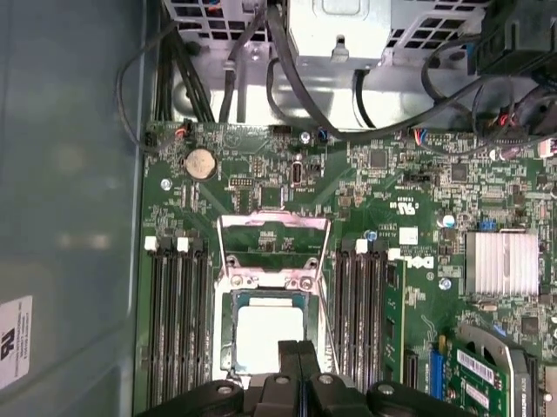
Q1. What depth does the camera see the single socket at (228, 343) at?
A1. 23.2 cm.

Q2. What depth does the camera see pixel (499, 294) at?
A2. 23.5 cm.

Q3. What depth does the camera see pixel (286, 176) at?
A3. 24.0 cm.

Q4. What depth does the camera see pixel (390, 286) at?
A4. 22.3 cm.

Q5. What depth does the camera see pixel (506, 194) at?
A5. 24.3 cm.

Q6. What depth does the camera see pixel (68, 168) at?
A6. 15.0 cm.

